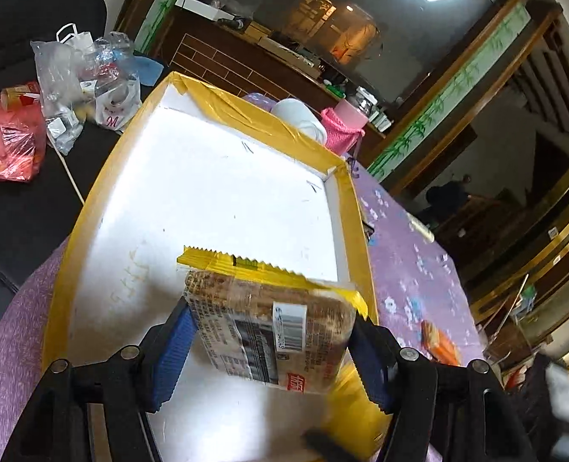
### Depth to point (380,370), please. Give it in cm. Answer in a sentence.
From where the picture was taken, point (380,370) is about 7.2 cm away.

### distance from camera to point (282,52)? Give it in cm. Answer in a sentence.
From the lens, point (282,52) is about 96.4 cm away.

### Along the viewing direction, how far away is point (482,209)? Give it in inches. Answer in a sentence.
The distance between the lens and point (482,209) is 115.3 in.

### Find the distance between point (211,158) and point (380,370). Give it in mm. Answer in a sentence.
The Euclidean distance from point (211,158) to point (380,370) measures 222 mm.

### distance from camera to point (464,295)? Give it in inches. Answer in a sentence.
Point (464,295) sits 27.6 in from the camera.

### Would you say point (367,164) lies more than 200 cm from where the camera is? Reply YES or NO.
NO

